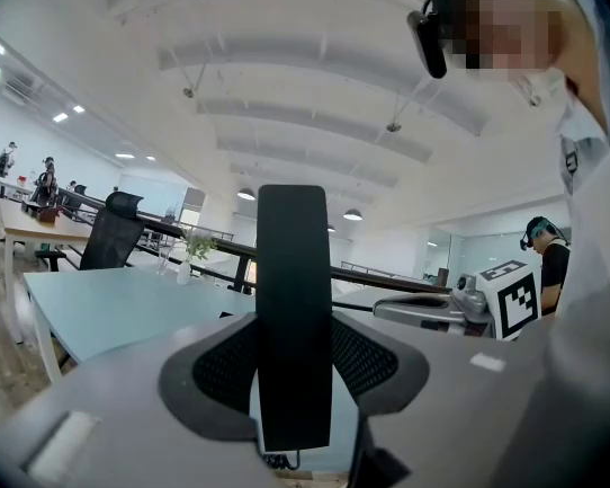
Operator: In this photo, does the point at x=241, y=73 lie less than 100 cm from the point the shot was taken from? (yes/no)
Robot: No.
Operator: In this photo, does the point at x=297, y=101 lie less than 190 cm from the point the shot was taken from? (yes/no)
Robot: No.
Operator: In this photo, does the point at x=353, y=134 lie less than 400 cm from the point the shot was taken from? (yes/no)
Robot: Yes.
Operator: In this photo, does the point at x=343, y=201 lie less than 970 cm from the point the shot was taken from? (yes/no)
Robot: Yes.
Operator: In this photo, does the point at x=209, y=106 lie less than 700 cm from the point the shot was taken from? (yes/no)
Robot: Yes.
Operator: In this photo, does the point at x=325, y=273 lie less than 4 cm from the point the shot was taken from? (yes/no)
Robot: No.
